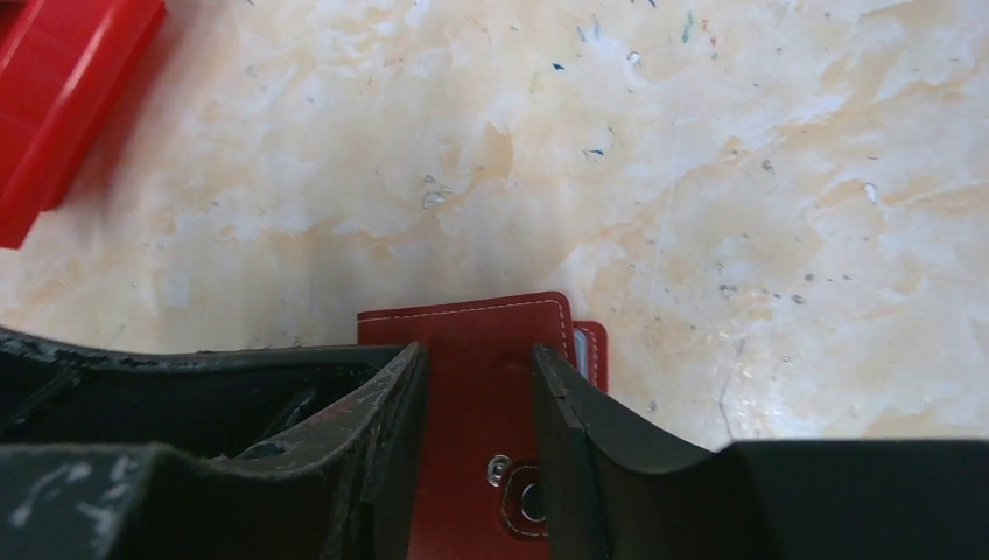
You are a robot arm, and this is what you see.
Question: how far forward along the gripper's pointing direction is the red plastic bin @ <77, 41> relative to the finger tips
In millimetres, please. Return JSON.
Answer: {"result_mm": 95}

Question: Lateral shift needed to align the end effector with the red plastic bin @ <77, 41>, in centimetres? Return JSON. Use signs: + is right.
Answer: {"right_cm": -14.0}

